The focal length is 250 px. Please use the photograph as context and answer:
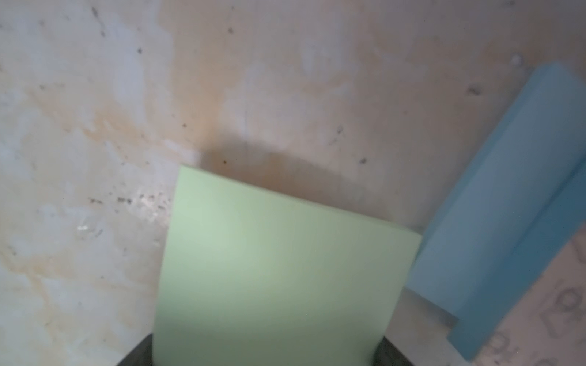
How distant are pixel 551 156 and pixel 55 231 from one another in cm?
16.6

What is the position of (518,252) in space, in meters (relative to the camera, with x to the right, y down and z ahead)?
(0.075, 0.022, 0.090)

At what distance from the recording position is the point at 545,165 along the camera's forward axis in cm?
8.8

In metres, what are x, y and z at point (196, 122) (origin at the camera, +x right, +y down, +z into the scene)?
(-0.031, -0.018, 0.076)

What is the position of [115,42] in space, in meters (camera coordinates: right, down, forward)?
(-0.053, -0.039, 0.070)

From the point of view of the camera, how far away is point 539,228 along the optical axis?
0.089 meters

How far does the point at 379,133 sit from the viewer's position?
0.273ft

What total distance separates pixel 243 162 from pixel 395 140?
5.0 centimetres

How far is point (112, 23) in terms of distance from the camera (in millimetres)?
69

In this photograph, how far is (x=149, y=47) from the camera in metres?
0.071

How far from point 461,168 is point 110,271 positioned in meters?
0.125

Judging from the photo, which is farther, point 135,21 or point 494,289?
point 494,289

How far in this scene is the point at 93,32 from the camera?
0.069 meters

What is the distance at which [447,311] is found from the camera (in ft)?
0.311

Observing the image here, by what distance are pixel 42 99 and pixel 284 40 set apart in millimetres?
77

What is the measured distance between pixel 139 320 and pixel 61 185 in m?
0.052

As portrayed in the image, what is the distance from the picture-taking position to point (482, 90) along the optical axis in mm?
85

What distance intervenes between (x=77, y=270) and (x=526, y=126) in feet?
0.515

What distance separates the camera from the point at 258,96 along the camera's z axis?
0.077 m
